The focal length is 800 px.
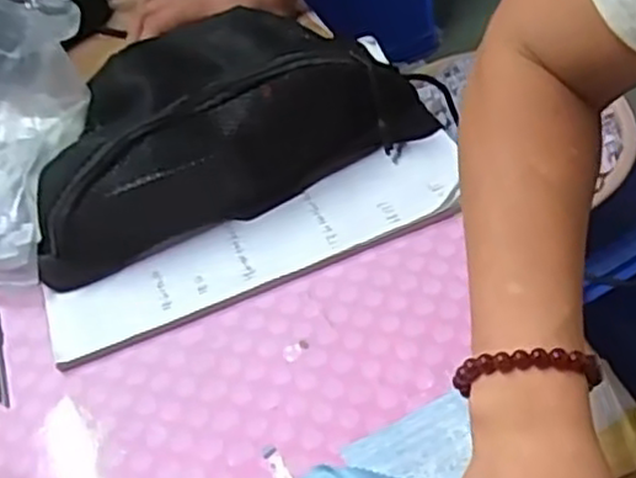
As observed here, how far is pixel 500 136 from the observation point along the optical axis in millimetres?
373

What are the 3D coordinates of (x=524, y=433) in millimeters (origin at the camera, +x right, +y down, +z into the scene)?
(82, 77, 312)

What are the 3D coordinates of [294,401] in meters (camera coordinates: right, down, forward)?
(-0.012, 0.093, 0.469)

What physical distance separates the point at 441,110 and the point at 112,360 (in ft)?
2.210

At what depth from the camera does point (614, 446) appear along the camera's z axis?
405 millimetres

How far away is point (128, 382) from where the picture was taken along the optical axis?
506 mm

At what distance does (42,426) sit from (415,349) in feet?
0.731

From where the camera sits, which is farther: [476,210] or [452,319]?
[452,319]

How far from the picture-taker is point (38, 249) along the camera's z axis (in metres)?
0.582

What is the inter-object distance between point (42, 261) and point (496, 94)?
0.330 m

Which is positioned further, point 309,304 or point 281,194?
point 281,194

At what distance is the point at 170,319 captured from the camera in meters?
0.526

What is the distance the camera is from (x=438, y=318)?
1.583ft

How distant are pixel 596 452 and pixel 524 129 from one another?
0.151 meters

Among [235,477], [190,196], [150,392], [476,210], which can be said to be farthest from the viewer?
[190,196]

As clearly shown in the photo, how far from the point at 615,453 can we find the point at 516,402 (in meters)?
0.117

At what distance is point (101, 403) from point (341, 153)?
0.229 m

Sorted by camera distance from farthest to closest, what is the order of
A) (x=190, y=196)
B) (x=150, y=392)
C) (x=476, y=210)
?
(x=190, y=196) → (x=150, y=392) → (x=476, y=210)

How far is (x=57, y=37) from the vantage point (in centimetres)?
58.1

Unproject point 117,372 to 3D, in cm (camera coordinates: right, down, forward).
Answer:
(-12.1, 8.1, 51.3)

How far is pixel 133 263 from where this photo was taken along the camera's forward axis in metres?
0.568

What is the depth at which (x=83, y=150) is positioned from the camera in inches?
21.96

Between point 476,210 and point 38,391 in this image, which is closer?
point 476,210
